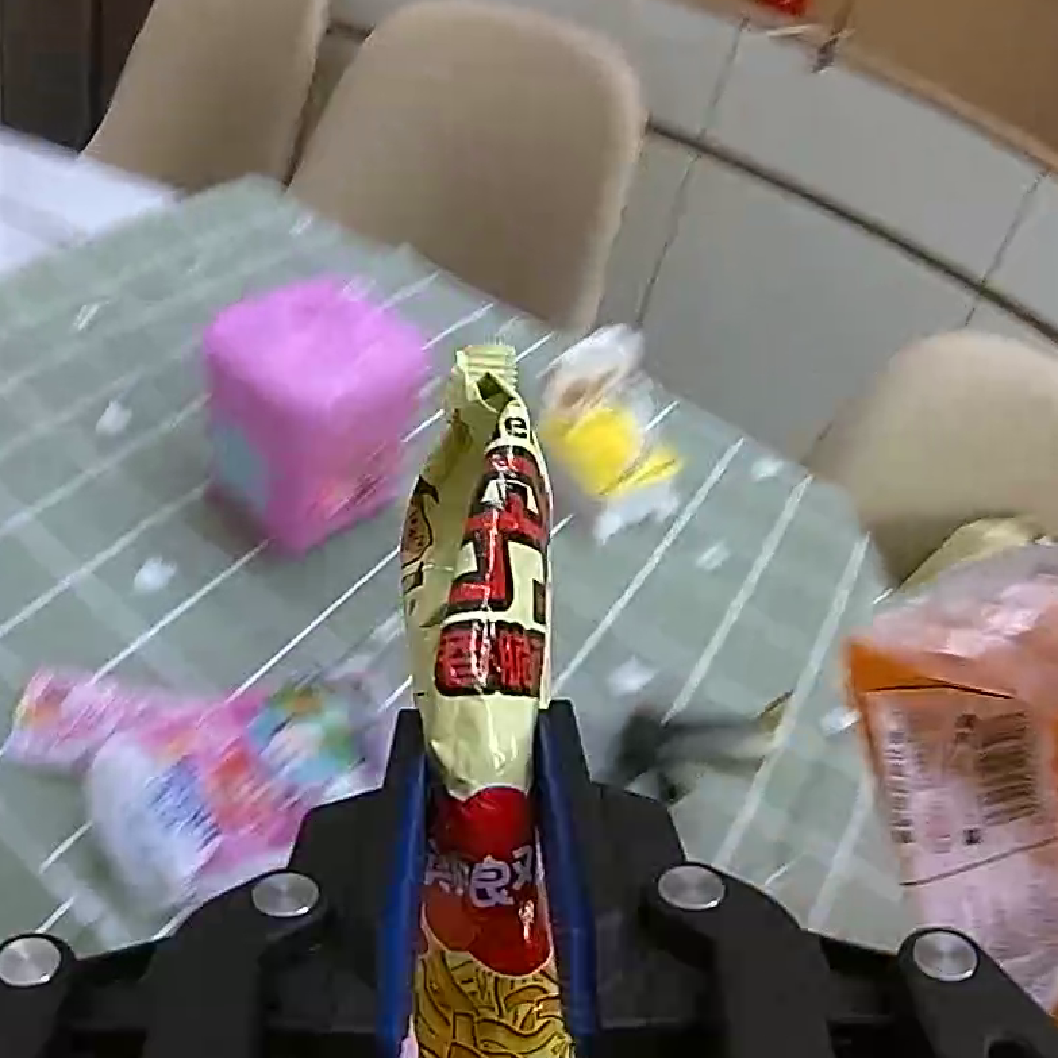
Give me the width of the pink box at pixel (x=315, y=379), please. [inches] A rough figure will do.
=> About 4 in
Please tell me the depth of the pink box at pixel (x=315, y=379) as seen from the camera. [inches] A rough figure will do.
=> About 12 in
